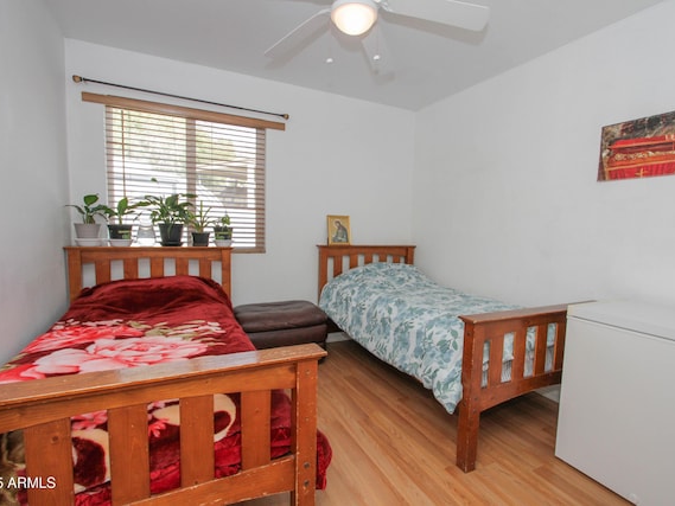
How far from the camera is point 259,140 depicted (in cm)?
301

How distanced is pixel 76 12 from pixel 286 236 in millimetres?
1981

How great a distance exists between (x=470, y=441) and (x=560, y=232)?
1490 mm

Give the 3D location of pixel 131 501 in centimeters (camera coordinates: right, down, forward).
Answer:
(-53, 64, 90)

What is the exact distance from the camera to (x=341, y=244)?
10.7 ft

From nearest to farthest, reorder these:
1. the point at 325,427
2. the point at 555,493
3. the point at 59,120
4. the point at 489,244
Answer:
the point at 555,493 → the point at 325,427 → the point at 59,120 → the point at 489,244

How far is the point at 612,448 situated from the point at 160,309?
7.85ft

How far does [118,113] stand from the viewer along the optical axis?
101 inches

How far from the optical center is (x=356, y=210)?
3.42 metres

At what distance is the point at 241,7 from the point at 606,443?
2.86m

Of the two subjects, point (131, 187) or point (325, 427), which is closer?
point (325, 427)

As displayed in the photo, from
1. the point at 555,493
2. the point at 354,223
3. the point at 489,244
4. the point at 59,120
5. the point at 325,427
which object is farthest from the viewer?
the point at 354,223

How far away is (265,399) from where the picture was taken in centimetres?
103

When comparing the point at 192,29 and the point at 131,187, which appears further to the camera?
the point at 131,187

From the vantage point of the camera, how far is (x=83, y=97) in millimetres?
2436

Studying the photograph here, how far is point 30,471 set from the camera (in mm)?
811

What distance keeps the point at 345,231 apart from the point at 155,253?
163 centimetres

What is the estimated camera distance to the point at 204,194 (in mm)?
2855

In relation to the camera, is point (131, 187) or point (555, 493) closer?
point (555, 493)

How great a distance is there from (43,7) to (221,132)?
1.19m

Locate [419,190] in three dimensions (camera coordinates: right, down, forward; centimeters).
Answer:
(87, -66, 354)

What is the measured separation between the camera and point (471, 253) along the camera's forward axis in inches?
114

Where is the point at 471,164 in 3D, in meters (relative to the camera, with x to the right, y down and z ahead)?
(1.16, -0.77, 2.89)
